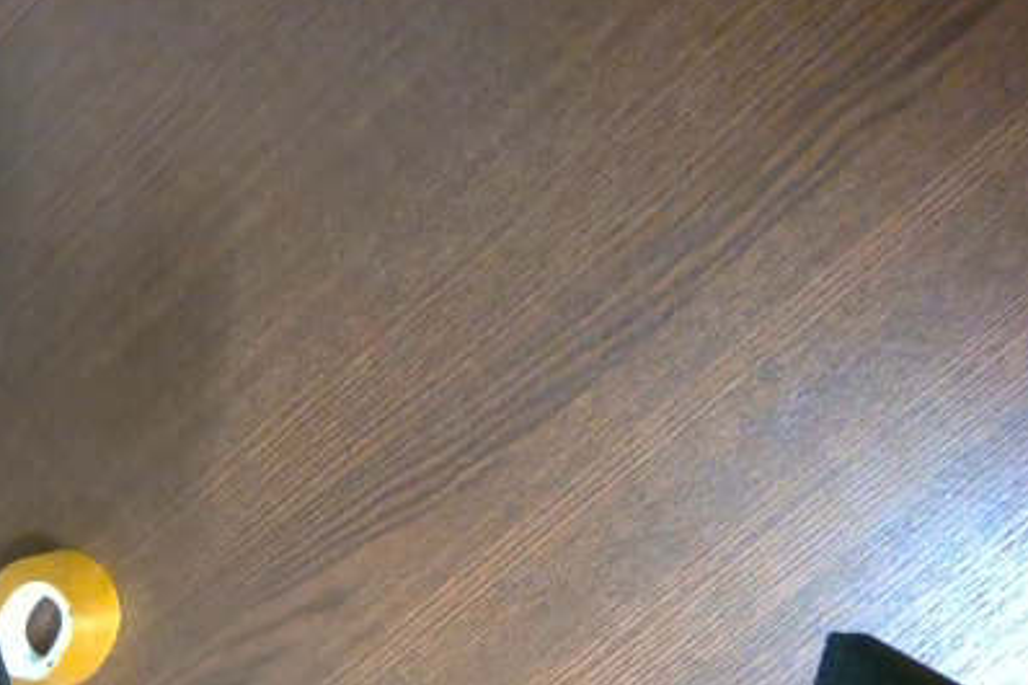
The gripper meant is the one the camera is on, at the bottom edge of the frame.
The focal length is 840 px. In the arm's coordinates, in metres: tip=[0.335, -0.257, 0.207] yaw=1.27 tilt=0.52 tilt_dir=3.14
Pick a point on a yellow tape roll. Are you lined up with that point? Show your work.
Yellow tape roll: at (60, 575)
Where the gripper would land: (520, 501)
Error right in the image ≈ -0.176 m
Error up in the image ≈ -0.031 m
Image right, in the arm's axes = (cos(yaw), sin(yaw)) = (cos(1.27), sin(1.27)) = (0.296, 0.955)
Image up, in the arm's axes = (-sin(yaw), cos(yaw)) = (-0.955, 0.296)
Move = error right · image right + error up · image up = -0.176 · (0.296, 0.955) + (-0.031) · (-0.955, 0.296) = (-0.022, -0.177) m
Target = tip + move = (0.335, -0.257) + (-0.022, -0.177) = (0.313, -0.434) m
Distance to move = √((-0.022)² + (-0.177)²) = 0.178 m
Lined up (within 0.02 m)? 0.178 ≥ 0.02, so no
